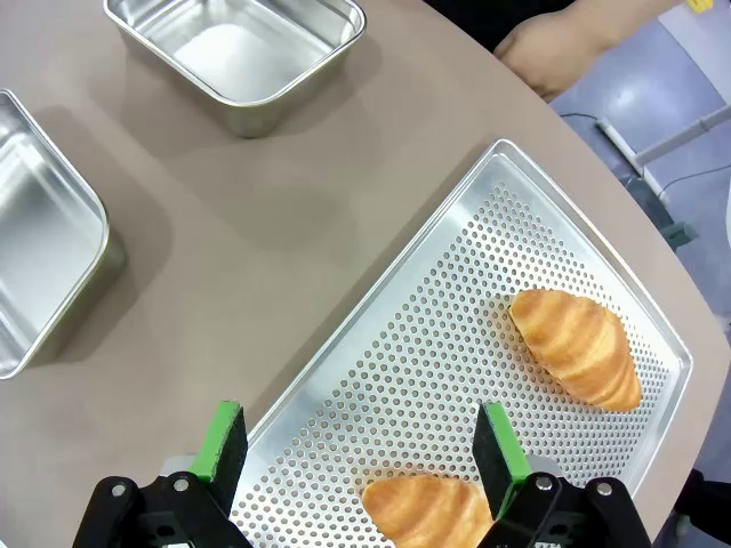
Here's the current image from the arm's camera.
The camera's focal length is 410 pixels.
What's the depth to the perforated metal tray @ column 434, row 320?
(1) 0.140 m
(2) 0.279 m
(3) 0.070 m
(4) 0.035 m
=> (2) 0.279 m
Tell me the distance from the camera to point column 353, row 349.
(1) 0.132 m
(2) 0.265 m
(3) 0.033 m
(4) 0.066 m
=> (2) 0.265 m
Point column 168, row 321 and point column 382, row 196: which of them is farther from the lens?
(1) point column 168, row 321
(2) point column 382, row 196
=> (2) point column 382, row 196
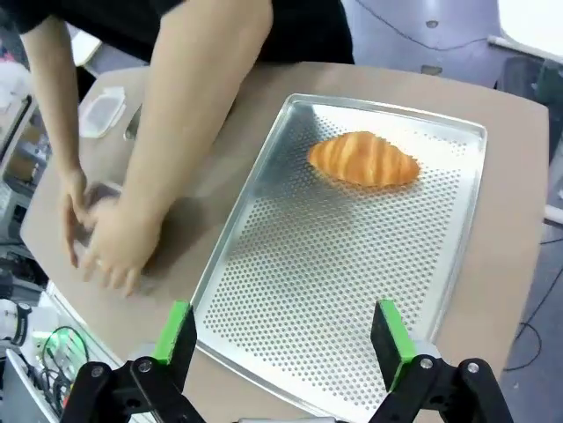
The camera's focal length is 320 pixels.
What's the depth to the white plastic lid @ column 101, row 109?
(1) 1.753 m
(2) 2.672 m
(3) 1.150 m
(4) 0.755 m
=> (4) 0.755 m
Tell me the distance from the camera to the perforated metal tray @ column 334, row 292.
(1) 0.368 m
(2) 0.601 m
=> (1) 0.368 m
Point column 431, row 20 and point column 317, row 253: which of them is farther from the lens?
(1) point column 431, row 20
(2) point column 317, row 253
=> (1) point column 431, row 20
